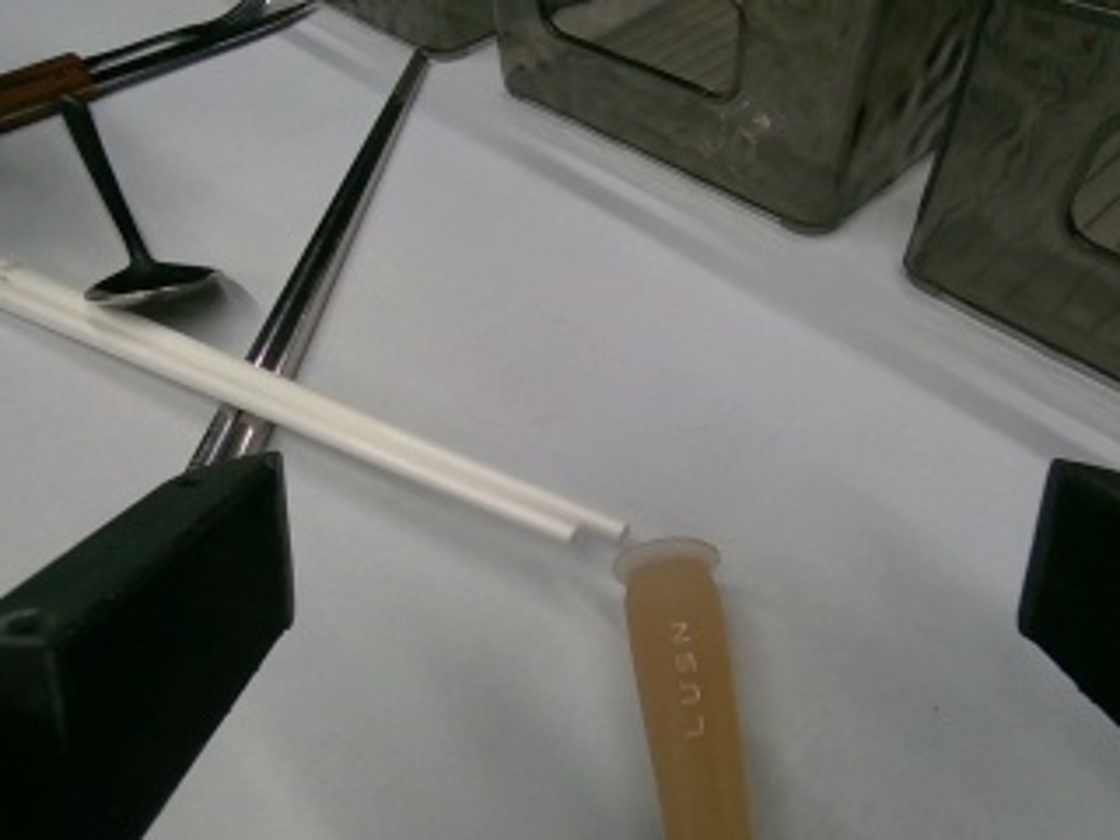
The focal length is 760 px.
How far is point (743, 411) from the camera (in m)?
0.185
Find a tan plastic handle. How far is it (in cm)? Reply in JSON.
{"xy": [673, 603], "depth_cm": 13.9}
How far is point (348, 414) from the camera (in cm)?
19.0
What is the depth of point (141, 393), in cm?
20.6
